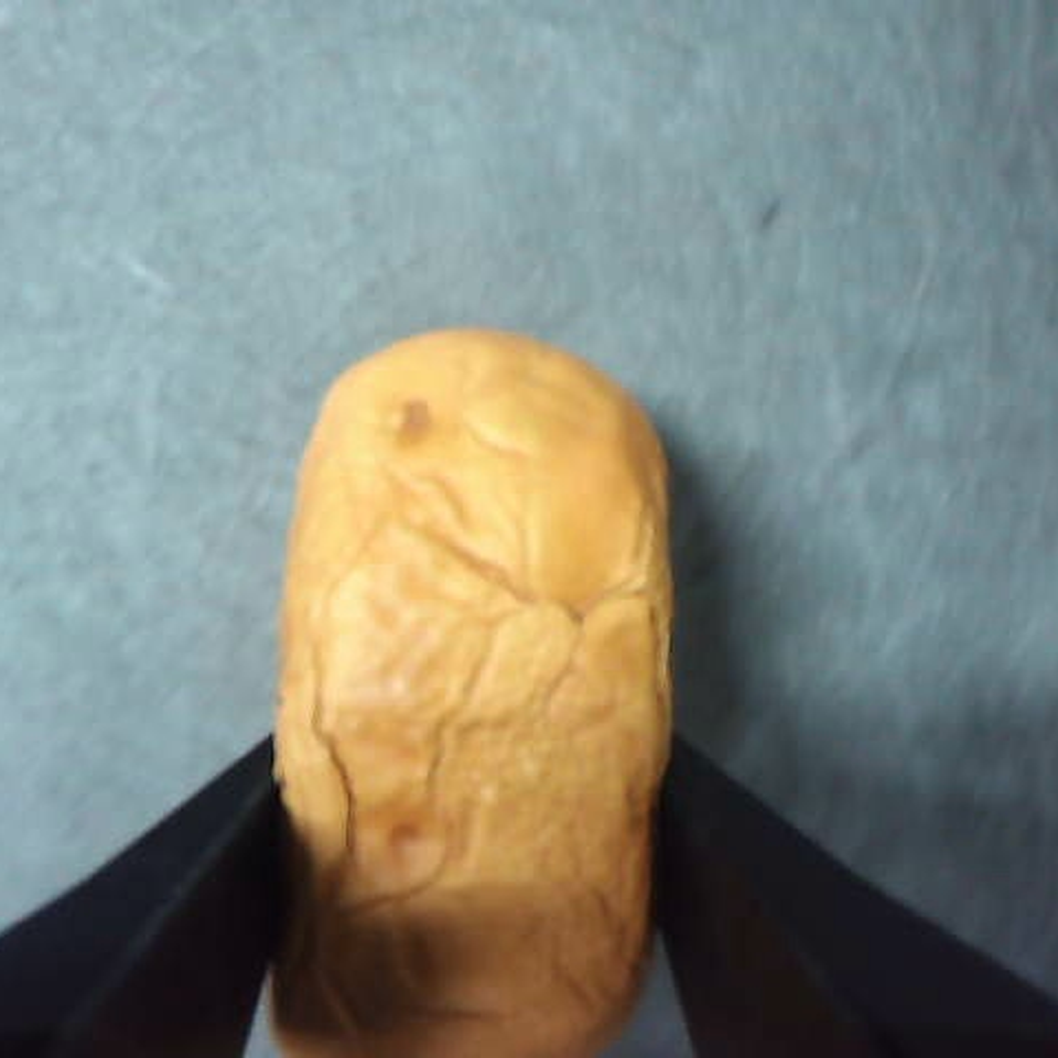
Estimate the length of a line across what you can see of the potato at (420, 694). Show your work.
Actual span: about 4.1 cm
Endpoints: (281, 692), (669, 699)
Apparent span = sqrt((669 - 281)^2 + (699 - 692)^2) = 388 px
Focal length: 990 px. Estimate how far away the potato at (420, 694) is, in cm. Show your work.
Depth = focal length * actual span / apparent span = 990 * 4.1 / 388 = 10.5 cm
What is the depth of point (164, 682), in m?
0.156
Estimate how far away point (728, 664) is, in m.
0.148
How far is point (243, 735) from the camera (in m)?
0.154
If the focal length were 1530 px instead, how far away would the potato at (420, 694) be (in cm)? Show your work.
Depth = focal length * actual span / apparent span = 1530 * 4.1 / 388 = 16.2 cm
